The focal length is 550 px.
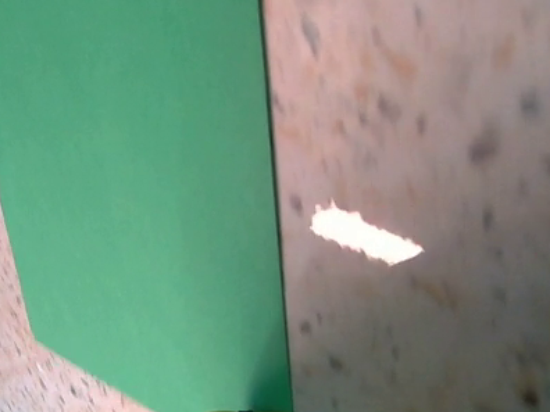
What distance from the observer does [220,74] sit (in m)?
0.076

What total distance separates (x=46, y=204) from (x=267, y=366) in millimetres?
69

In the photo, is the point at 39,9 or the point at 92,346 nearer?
the point at 39,9

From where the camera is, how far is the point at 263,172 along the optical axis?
0.075m

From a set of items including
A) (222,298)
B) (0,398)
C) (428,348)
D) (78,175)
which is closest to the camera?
(428,348)

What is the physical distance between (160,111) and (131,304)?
1.64 inches

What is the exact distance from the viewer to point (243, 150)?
7.7 centimetres

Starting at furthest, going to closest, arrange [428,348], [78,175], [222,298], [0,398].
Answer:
[0,398] → [78,175] → [222,298] → [428,348]

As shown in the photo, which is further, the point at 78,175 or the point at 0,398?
the point at 0,398

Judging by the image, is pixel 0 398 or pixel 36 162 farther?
pixel 0 398

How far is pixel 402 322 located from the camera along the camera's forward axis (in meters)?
0.067

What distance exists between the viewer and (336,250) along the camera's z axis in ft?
0.232

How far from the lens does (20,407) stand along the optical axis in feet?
0.587

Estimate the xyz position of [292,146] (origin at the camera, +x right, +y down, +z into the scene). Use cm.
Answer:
(0.2, -0.8, 7.1)

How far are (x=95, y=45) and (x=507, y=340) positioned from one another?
7.8 cm

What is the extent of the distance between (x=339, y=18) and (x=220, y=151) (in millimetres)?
27

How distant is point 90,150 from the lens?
0.339 feet

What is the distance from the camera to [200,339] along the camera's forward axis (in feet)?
0.308

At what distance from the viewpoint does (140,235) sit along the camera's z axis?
3.86 inches

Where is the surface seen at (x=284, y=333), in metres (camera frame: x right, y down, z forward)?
(0.001, 0.019, 0.080)

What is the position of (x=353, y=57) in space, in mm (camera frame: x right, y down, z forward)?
(9, -17, 62)

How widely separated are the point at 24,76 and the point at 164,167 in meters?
0.048

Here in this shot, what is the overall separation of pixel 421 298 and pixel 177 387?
0.059m
